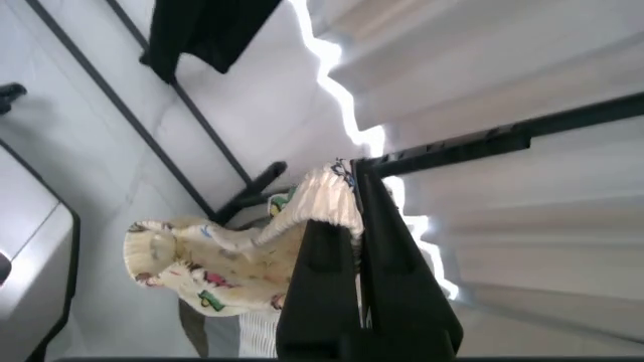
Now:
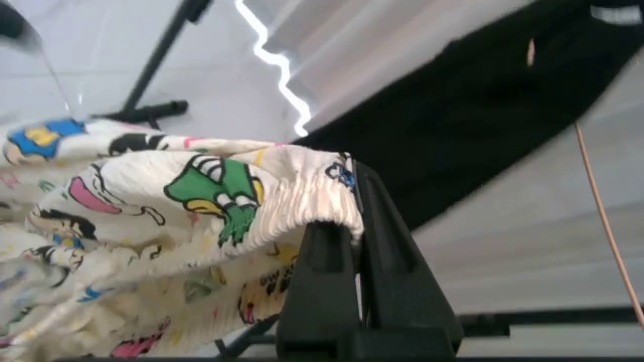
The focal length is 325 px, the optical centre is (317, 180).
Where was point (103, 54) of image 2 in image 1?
out of view
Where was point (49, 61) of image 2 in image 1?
out of view
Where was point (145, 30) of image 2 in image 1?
out of view
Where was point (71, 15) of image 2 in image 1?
out of view
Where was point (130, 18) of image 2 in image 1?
out of view
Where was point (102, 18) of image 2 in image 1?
out of view
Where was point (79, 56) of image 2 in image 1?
out of view
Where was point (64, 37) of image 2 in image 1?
out of view
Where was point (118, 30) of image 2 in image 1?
out of view
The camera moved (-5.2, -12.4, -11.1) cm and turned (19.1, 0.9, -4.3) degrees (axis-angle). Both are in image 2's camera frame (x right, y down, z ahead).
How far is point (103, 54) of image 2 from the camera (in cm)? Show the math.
In image 1: out of view, so can't triangulate
Depth ≈ 89.4 cm
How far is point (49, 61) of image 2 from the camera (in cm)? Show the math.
In image 1: out of view, so can't triangulate
Depth ≈ 80.2 cm
